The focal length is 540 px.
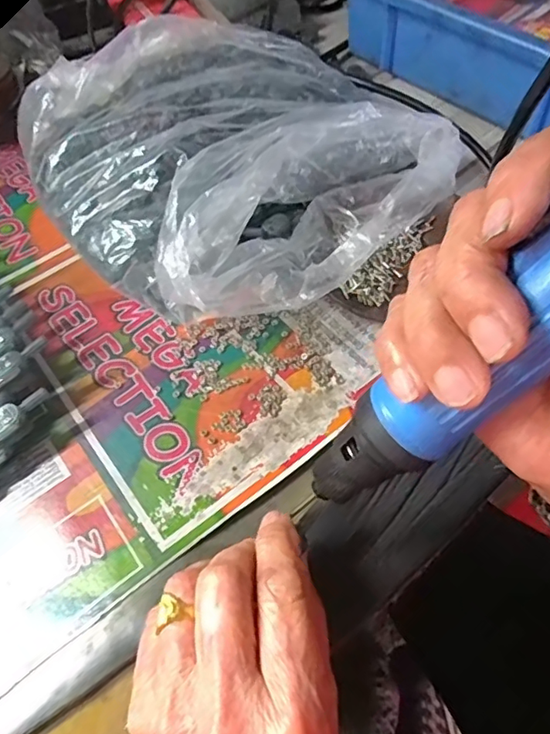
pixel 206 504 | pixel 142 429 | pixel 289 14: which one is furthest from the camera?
pixel 289 14

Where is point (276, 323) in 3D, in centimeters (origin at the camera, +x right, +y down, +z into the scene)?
(0.1, -2.8, 34.0)

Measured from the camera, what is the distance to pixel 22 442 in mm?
298

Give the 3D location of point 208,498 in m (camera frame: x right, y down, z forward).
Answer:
(-0.034, 0.068, 0.277)

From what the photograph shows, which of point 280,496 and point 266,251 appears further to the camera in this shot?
point 266,251

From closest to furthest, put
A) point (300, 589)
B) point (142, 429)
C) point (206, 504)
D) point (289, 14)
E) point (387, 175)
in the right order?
point (300, 589) → point (206, 504) → point (142, 429) → point (387, 175) → point (289, 14)

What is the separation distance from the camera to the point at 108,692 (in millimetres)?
237

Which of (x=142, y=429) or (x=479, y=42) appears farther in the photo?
(x=479, y=42)

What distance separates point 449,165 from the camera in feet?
1.193

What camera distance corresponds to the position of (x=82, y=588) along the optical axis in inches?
10.14

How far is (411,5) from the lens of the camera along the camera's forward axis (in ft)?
1.359

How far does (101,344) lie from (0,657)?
17.4 centimetres

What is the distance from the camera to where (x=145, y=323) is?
13.59 inches

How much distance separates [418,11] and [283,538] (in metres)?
0.416

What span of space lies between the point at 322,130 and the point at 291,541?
10.63 inches

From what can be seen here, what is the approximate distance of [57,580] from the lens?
0.858 feet

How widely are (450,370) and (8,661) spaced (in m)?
0.232

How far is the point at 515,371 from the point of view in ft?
0.509

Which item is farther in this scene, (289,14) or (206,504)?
(289,14)

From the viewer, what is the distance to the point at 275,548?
0.680ft

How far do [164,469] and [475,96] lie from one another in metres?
0.388

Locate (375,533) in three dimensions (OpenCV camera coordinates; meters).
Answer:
(0.048, 0.079, 0.259)

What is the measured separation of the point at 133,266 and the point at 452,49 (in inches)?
12.11
